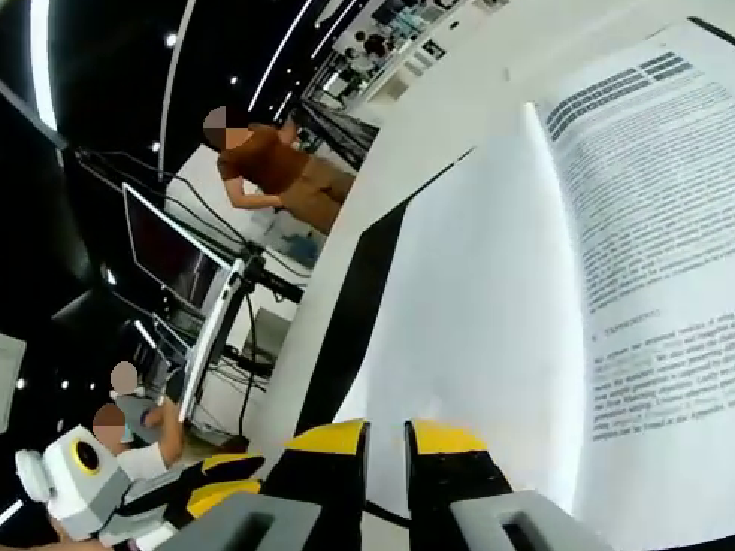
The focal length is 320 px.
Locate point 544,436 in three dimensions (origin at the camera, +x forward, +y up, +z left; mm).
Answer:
(96, -62, -68)

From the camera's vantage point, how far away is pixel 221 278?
473 mm

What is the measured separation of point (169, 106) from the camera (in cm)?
269.7

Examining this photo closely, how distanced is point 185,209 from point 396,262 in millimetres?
4518

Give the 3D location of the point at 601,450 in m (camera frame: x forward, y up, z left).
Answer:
(0.073, -0.059, -0.079)

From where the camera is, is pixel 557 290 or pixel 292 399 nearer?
pixel 557 290

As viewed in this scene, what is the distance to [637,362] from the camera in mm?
77

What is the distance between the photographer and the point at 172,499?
0.14m

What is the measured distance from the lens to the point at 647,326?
79mm

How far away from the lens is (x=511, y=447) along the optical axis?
0.11 metres

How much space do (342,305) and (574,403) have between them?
0.988 feet

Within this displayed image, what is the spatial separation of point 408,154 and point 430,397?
40.7 cm

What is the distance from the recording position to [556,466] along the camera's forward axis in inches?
3.30

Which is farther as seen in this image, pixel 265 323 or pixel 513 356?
pixel 265 323

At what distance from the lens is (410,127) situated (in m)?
0.57

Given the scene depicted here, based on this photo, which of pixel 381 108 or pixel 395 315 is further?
pixel 381 108

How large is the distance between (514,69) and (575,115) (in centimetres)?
22.0
